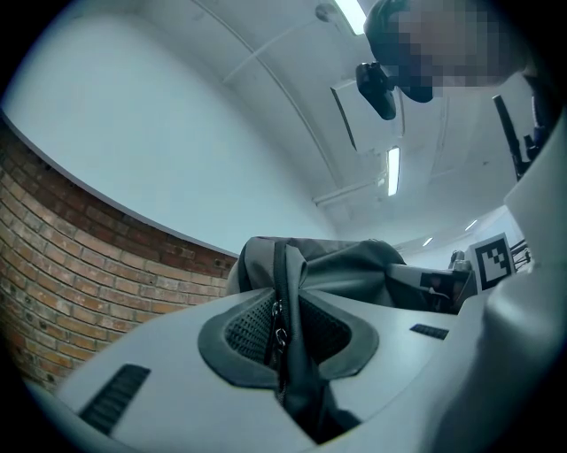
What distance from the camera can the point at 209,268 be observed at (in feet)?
2.353

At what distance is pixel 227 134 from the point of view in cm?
93.4

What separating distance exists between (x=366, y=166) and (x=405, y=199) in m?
1.640

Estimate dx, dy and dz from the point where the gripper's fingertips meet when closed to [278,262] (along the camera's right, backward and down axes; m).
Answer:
(-0.012, -0.003, -0.020)

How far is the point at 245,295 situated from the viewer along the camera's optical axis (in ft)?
0.295

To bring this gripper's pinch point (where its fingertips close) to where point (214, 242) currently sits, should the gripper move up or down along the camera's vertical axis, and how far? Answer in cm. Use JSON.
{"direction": "down", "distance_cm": 4.8}

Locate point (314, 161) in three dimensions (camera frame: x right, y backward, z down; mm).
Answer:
(498, -2056, -1031)

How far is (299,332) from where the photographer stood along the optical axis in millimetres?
84

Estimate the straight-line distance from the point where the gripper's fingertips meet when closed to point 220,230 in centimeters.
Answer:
70.4

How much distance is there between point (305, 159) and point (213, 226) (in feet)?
6.110

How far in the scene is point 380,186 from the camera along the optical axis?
2234 mm

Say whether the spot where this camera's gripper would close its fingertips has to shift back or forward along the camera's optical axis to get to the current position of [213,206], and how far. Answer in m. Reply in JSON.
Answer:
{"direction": "forward", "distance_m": 0.605}

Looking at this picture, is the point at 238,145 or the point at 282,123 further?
the point at 282,123

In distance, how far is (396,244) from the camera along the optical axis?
292.1cm

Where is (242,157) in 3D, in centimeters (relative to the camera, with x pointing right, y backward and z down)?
(-35.0, -103.7, -56.7)

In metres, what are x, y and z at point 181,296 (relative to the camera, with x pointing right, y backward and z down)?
(-0.519, -0.530, 0.370)

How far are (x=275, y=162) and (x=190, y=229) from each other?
1.280m

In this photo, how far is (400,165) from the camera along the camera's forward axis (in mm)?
1872

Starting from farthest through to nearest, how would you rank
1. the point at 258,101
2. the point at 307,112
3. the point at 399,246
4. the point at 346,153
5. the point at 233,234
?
1. the point at 399,246
2. the point at 346,153
3. the point at 307,112
4. the point at 258,101
5. the point at 233,234

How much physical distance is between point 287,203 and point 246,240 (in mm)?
796

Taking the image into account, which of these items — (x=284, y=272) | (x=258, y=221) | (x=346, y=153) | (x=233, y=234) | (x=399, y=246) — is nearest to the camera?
(x=284, y=272)

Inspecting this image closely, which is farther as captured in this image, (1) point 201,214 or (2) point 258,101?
(2) point 258,101

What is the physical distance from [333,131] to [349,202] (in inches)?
66.94

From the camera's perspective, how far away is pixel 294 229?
1500mm

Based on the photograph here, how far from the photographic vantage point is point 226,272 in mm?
804

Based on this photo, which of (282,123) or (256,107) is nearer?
(256,107)

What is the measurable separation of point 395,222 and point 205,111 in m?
4.405
